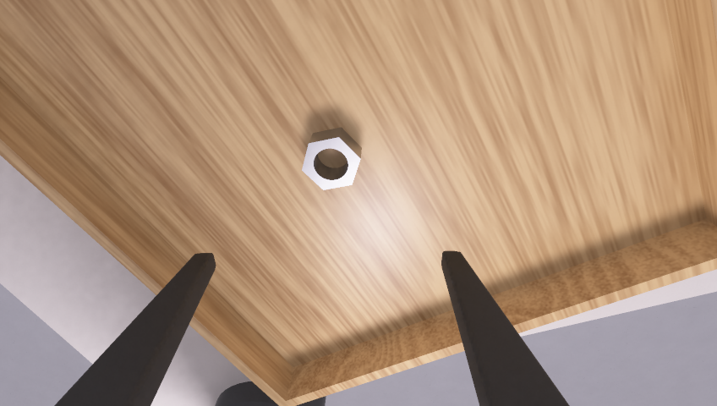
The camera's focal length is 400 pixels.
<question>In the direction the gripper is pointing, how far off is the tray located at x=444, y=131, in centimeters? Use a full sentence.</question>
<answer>Looking down the gripper's axis, the fingertips are behind the tray located at x=444, y=131 by 9.2 cm.</answer>
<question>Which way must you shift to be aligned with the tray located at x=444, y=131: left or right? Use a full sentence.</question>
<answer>To center on the tray located at x=444, y=131, the arm must translate right.</answer>
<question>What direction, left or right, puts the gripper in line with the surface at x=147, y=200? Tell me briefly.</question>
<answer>The surface at x=147, y=200 is positioned to the gripper's left.</answer>
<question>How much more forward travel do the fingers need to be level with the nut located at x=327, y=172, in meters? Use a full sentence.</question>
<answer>The fingertips would draw level with the nut located at x=327, y=172 after a forward move of 0.088 m.</answer>
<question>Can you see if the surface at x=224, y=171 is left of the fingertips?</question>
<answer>Yep.</answer>
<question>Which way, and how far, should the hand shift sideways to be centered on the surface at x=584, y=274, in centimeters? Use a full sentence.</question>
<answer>Compared with the fingertips, the surface at x=584, y=274 sits off to the side by 13.7 cm to the right.</answer>
